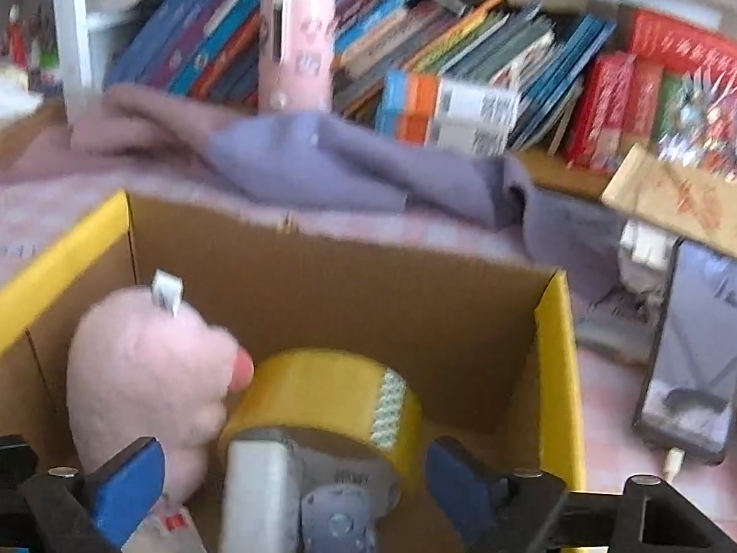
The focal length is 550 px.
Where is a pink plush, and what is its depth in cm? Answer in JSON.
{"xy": [147, 372], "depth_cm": 21.7}
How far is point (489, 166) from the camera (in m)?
0.508
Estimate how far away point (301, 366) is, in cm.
23.9
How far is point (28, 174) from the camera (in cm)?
57.5
